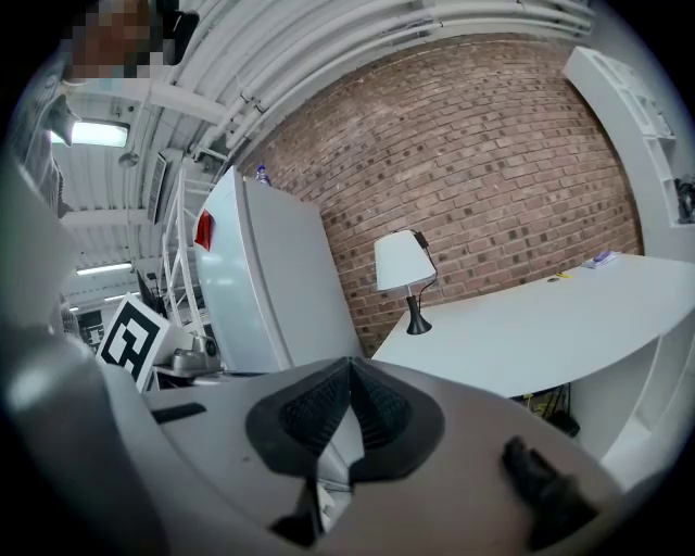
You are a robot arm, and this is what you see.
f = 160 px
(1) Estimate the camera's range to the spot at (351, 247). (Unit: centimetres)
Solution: About 98.0 cm.
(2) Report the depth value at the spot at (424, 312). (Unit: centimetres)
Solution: Maybe 75.6 cm.
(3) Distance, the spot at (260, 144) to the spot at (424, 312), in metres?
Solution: Estimated: 2.003 m.
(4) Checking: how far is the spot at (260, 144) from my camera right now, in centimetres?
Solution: I'd estimate 125.6 cm.
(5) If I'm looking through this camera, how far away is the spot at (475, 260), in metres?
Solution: I'd estimate 0.699 m.
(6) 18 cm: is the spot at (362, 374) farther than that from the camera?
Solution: No.
